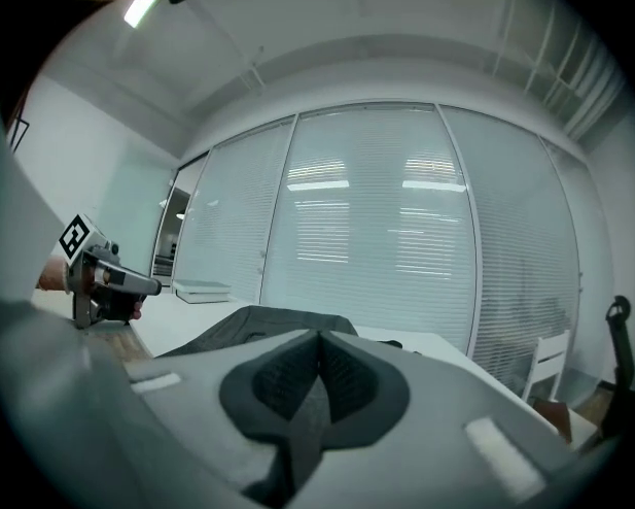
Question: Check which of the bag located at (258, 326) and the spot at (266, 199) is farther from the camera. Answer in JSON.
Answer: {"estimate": "spot at (266, 199)"}

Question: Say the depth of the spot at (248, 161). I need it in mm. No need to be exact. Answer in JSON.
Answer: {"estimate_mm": 1108}

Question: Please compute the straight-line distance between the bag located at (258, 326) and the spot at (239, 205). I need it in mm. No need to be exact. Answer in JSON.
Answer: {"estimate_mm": 958}

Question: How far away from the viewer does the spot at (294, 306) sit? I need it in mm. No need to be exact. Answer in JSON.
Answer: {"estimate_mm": 765}

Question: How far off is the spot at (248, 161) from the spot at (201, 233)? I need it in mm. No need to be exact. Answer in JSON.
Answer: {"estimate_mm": 719}

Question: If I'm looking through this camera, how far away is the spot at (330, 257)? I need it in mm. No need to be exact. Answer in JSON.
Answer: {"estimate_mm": 754}

